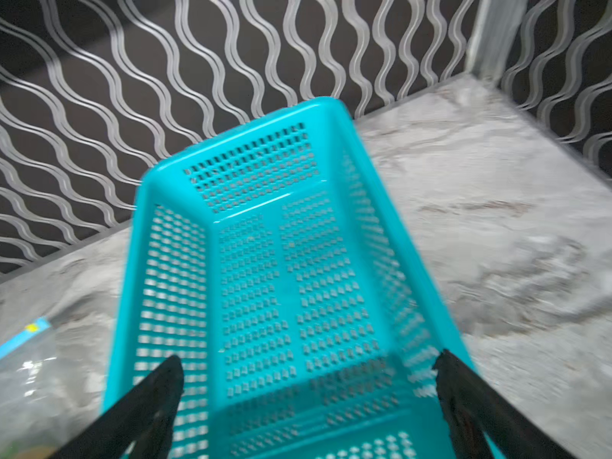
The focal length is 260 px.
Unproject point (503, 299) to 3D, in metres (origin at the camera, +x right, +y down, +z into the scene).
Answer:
(0.197, 0.065, 0.252)

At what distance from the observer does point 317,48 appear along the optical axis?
35.8cm

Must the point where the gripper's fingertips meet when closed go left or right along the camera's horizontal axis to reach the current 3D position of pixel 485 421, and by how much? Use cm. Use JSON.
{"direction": "right", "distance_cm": 5.0}

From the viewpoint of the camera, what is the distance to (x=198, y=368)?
277mm

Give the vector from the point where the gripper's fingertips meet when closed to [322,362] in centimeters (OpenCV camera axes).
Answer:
(1.6, 8.1, 17.3)

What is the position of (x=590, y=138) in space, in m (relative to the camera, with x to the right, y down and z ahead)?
(0.382, -0.115, 0.331)

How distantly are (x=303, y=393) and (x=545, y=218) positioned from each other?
0.314 metres

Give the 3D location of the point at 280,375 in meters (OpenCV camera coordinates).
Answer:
(-0.026, 0.143, 0.274)

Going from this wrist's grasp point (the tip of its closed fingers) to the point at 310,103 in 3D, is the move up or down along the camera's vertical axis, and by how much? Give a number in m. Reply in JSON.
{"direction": "up", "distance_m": 0.190}

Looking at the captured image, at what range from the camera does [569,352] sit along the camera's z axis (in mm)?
222

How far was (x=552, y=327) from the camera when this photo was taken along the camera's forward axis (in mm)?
232

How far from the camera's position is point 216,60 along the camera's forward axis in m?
0.338

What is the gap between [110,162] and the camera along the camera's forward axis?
0.404 meters

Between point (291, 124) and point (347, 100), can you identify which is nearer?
point (291, 124)

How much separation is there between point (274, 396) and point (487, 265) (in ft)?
0.846

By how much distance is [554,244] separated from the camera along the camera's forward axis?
263 mm

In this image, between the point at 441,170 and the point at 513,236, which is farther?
the point at 441,170

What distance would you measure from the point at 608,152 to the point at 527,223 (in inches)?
6.74

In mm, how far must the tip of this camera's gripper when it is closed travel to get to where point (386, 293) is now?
176

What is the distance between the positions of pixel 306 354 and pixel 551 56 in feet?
1.608

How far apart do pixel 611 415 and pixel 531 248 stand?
135 millimetres

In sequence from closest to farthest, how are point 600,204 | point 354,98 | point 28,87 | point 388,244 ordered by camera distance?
point 388,244
point 600,204
point 28,87
point 354,98

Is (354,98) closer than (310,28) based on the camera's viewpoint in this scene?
No

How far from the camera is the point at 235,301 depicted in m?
0.327

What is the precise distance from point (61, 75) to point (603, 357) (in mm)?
619

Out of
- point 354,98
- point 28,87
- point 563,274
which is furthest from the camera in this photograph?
point 354,98

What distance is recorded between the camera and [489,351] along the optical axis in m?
0.237
